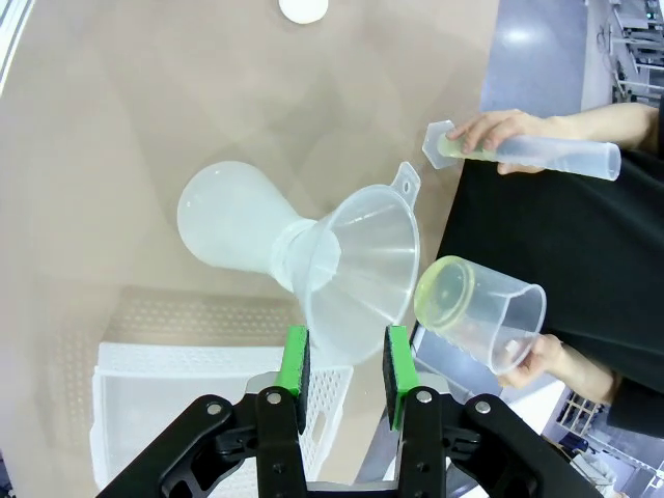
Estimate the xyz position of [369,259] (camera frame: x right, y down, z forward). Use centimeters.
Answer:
(2.3, 0.3, 24.1)

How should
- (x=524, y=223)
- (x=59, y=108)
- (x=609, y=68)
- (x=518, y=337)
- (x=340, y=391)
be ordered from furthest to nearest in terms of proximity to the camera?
(x=609, y=68)
(x=524, y=223)
(x=340, y=391)
(x=518, y=337)
(x=59, y=108)

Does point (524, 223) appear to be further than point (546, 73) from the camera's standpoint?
No

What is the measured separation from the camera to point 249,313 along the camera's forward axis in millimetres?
419

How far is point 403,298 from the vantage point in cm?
23.5

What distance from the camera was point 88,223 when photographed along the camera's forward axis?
29.3cm

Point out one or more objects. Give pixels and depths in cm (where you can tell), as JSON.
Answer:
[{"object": "solution", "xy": [453, 295], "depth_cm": 38.0}, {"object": "clear beaker", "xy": [489, 316]}]

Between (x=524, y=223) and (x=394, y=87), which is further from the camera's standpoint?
(x=524, y=223)

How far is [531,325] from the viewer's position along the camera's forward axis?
1.199 feet

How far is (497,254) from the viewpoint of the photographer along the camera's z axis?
0.551 meters

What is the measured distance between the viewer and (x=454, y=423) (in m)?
0.096

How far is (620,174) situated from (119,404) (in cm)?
71.3

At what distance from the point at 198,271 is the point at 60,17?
0.291 m

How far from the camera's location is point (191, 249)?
348mm

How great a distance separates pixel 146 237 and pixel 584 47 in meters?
4.032

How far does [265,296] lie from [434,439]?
0.356 meters

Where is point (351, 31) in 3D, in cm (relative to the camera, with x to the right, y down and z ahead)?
(2.0, -26.1, 38.7)

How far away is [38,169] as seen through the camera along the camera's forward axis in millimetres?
251
